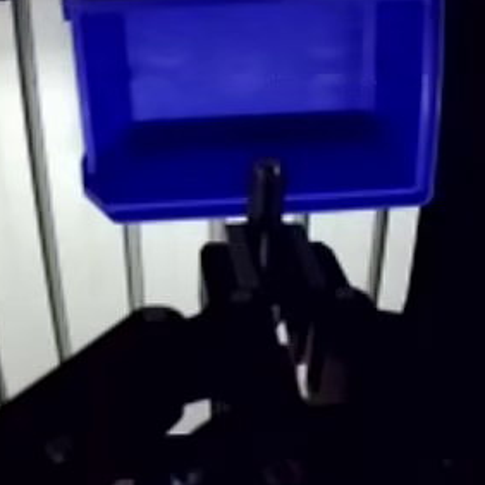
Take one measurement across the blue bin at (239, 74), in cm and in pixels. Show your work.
Actual size ≈ 17.0 cm
Edge pixels: (81, 104), (438, 94)
Size in the image = √((438 − 81)² + (104 − 94)²) = 357 px
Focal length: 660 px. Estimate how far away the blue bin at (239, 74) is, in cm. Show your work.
Depth = focal length × actual size ÷ size in the image = 660 × 17.0 ÷ 357 = 31.4 cm
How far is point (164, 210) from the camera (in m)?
0.30
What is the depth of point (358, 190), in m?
0.30
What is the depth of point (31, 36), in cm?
34.7
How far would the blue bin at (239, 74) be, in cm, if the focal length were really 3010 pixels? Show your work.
Depth = focal length × actual size ÷ size in the image = 3010 × 17.0 ÷ 357 = 143.3 cm
